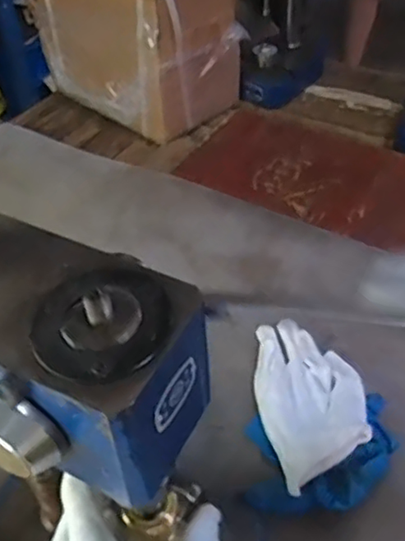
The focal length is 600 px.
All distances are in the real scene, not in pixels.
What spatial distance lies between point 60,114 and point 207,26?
284 millimetres

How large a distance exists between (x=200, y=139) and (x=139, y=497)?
69.7cm

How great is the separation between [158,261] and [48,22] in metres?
0.460

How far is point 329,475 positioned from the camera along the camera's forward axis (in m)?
0.502

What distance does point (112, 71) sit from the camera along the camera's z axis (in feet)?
2.864

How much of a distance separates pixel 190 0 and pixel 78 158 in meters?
0.269

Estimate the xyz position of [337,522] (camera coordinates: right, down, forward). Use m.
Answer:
(0.110, 0.202, 0.497)

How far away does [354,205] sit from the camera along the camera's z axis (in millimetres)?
752

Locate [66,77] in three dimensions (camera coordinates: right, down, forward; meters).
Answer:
(-0.221, -0.315, 0.962)

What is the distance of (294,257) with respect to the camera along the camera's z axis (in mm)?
685

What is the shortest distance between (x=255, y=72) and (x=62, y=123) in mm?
319

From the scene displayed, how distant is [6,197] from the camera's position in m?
0.777

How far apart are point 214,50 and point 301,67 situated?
0.214 meters

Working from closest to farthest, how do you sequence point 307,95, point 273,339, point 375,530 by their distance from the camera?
point 375,530 → point 273,339 → point 307,95

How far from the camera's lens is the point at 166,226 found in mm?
748

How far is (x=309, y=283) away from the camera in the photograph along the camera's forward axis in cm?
66.0

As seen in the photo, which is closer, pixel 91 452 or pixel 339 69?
pixel 91 452

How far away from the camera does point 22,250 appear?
0.274 metres

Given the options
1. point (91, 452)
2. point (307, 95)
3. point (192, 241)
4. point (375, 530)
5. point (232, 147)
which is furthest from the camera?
point (307, 95)

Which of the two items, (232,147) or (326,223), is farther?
(232,147)

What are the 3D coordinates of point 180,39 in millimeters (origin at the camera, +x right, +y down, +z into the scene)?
(-30, -315, 795)

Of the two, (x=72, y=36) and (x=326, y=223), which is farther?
(x=72, y=36)

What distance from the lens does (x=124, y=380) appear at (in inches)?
8.85
